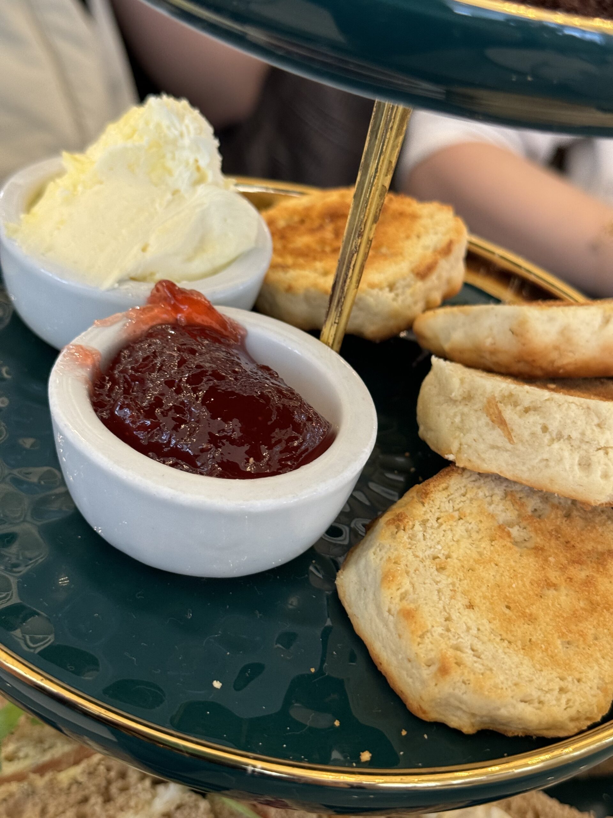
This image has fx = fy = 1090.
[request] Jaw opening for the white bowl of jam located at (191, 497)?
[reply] Measured across, the white bowl of jam located at (191, 497) comes to 75 mm.
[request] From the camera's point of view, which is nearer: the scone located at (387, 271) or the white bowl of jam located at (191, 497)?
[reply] Comparing the scone located at (387, 271) with the white bowl of jam located at (191, 497), the nearer to the camera is the white bowl of jam.
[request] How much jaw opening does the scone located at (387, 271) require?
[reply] Width-wise, the scone located at (387, 271) comes in at 63 mm.
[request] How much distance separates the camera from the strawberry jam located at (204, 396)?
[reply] The distance from the camera to the strawberry jam located at (204, 396) is 264 mm.
